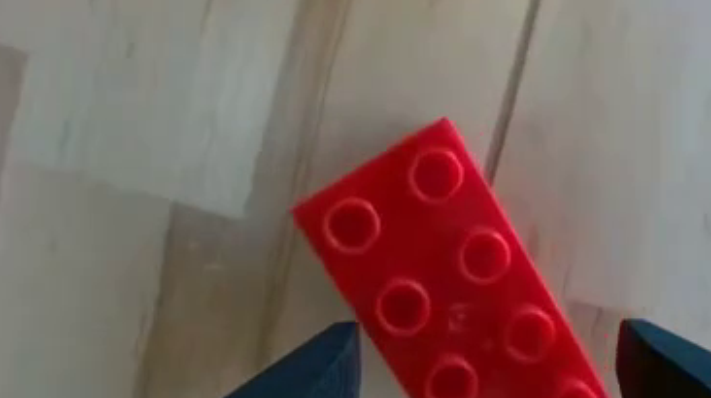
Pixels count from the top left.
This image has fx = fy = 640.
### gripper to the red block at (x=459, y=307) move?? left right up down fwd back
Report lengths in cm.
Left: 0.8 centimeters, up: 0.8 centimeters and forward: 0.4 centimeters

